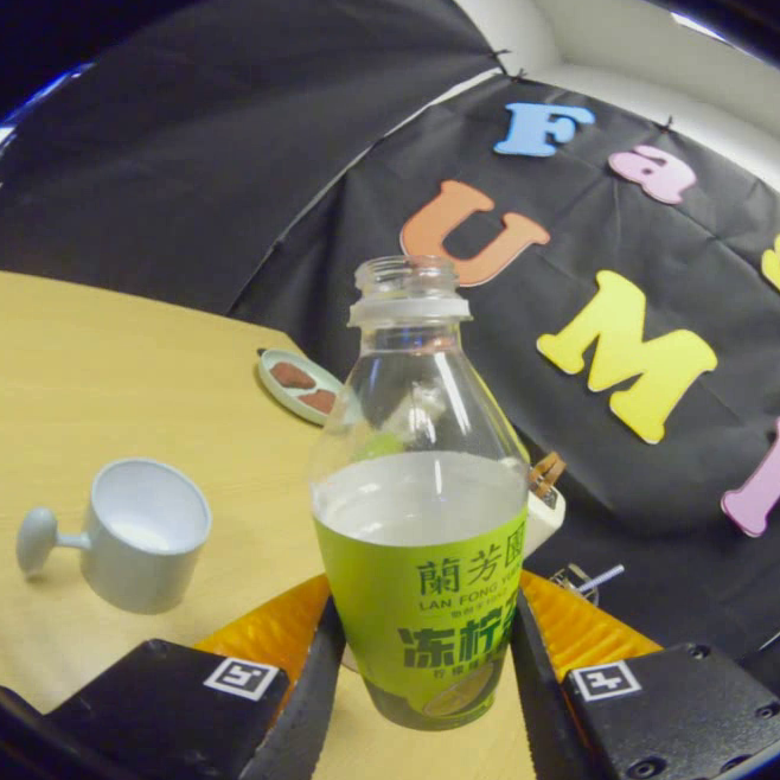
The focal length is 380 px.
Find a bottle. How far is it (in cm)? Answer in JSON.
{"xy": [419, 459], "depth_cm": 9.2}
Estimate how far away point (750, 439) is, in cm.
58.5
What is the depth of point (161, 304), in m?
0.561
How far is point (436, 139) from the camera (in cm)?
76.3
